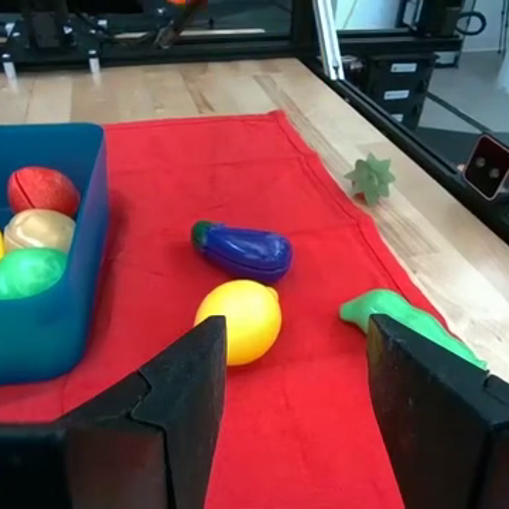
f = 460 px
how far forward must the claw go to be level with the green round fruit @ <28, 270>
Tell me briefly.
Something like 123 millimetres.

State whether the toy @ <242, 299> appears left or right of the gripper. Tell me briefly.
I'd say left.

can u tell if the green round fruit @ <28, 270> is left or right of gripper
Tell me briefly.
My answer: left.

Report the distance the toy @ <242, 299> lies ahead of the fingertips along the gripper's heading. Tell me briefly.
Something like 117 millimetres.

